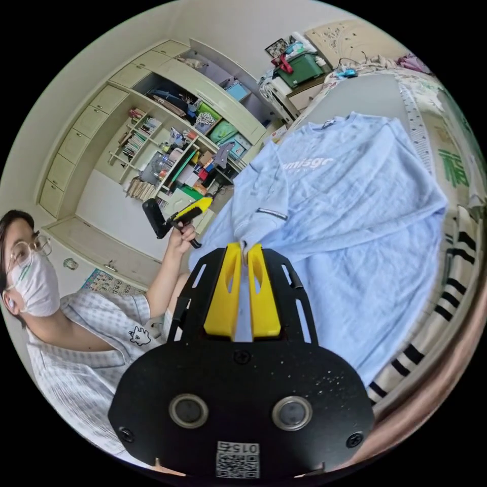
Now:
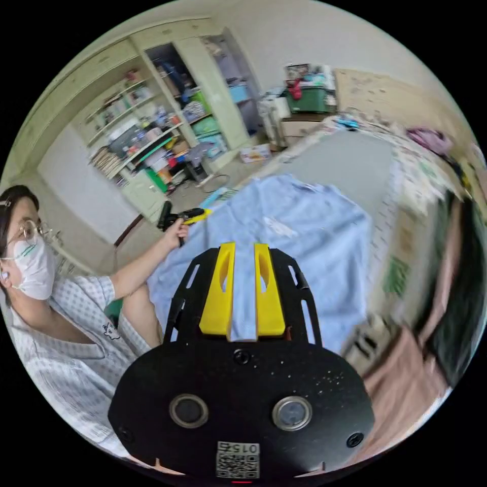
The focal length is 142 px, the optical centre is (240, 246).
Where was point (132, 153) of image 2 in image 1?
[162, 177]
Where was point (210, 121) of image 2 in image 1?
[224, 125]
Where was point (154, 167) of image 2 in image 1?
[188, 183]
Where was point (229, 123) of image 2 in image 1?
[242, 121]
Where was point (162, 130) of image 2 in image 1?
[183, 148]
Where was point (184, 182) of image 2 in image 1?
[220, 189]
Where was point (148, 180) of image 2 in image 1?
[185, 196]
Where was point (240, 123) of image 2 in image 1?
[252, 118]
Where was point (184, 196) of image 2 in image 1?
[222, 202]
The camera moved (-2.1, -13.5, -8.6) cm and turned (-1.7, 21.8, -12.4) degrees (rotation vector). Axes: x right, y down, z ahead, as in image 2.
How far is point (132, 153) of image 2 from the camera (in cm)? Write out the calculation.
Match in image 1: (162, 177)
Lens distortion: too large to triangulate
Estimated depth ≈ 138.3 cm
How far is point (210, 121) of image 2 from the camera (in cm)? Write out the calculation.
Match in image 1: (224, 125)
Lens distortion: too large to triangulate
Estimated depth ≈ 164.9 cm
